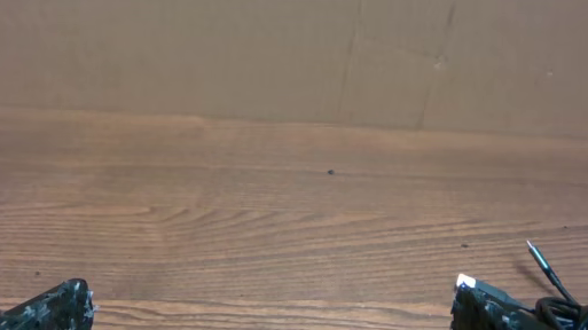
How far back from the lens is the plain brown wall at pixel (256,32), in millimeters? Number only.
557
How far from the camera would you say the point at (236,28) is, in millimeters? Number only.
551
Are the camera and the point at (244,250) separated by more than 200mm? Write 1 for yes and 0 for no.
1
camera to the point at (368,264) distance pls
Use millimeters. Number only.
350
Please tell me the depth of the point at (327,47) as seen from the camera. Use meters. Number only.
0.578
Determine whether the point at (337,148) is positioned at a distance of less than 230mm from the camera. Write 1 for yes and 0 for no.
0
